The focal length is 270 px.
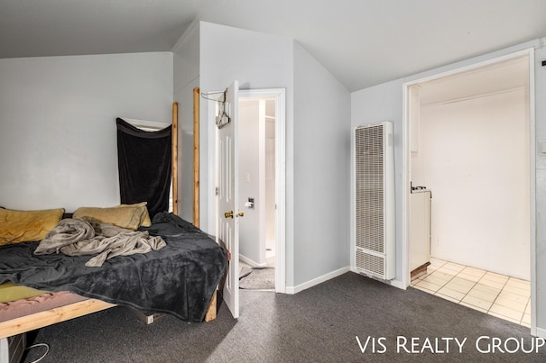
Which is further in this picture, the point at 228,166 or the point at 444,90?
the point at 444,90

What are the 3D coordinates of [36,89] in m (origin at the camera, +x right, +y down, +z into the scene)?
(-2.61, -1.02, 2.95)

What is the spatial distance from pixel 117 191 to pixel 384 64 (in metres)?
3.42

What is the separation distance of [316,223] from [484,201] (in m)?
2.42

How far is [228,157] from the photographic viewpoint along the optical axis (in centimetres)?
238

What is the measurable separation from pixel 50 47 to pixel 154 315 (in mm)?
2914

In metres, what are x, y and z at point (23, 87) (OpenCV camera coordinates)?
(-2.71, -1.02, 2.91)

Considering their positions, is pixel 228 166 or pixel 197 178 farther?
pixel 197 178

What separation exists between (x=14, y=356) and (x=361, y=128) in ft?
11.4

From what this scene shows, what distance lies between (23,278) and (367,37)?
3.26m

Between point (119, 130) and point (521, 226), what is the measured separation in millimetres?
5045

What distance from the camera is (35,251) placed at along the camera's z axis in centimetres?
208

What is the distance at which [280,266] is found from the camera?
2838 millimetres

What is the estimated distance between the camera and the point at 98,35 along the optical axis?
9.01ft

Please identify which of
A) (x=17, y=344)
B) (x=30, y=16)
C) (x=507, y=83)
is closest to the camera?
(x=17, y=344)

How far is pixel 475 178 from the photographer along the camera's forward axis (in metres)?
3.73

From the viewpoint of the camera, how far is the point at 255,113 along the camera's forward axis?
146 inches

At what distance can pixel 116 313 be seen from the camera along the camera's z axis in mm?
2429

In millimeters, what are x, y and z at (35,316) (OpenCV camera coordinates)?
(-1436, 818, 1637)

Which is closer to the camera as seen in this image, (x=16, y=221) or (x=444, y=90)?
(x=16, y=221)

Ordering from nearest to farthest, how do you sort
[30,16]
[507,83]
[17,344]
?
[17,344]
[30,16]
[507,83]

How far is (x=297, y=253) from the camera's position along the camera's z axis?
288 centimetres

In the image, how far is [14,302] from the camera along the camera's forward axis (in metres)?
1.61
